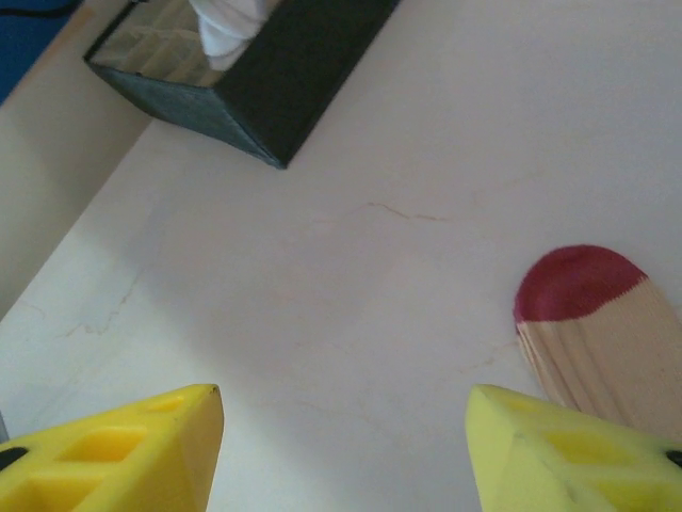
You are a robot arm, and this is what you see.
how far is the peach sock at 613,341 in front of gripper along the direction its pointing Around 4.4 inches.
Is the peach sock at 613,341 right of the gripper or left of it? Right.
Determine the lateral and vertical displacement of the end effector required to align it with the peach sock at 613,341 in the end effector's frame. 5.7 inches right and 2.8 inches down.
